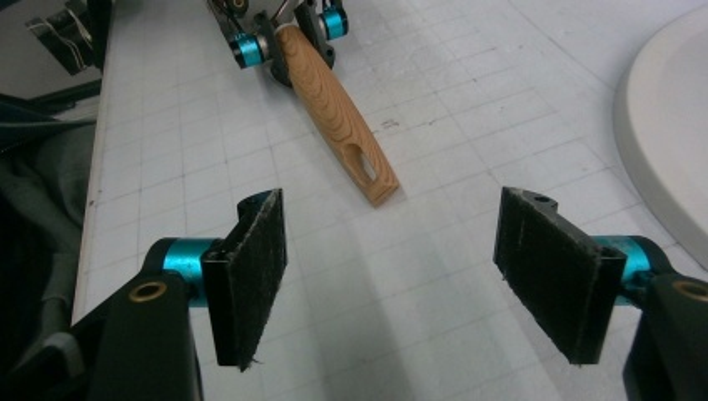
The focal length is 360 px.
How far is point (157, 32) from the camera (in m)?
0.28
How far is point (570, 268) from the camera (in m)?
0.07
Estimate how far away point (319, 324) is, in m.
0.14
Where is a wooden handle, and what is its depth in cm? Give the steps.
Pixel: (338, 119)
Endpoints: (317, 125), (352, 102)
Span in the image = sqrt((352 - 317)**2 + (125 - 102)**2) = 42 px
Actual span ~ 2.0 cm
Depth = focal length * actual span / span in the image = 360 * 2.0 / 42 = 17.1 cm
